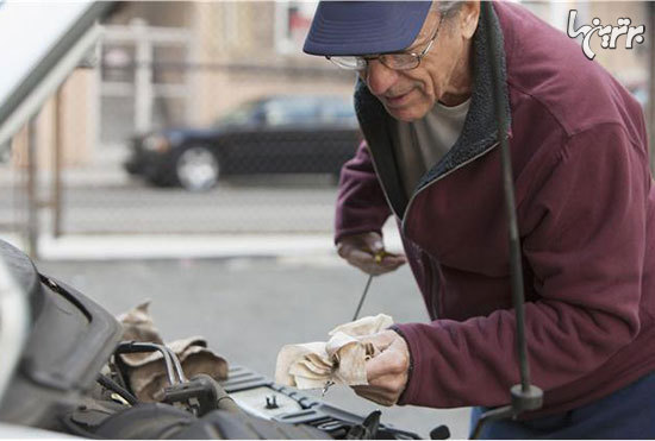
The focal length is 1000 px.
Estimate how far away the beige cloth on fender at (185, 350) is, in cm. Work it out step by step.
Edges: (131, 387), (225, 359)
Physical size ≈ 22.5 cm
Size in the image = √((225 - 131)² + (387 - 359)²) = 98 px
Distance from the camera = focal length × physical size / size in the image = 1000 × 22.5 / 98 = 229.6 cm
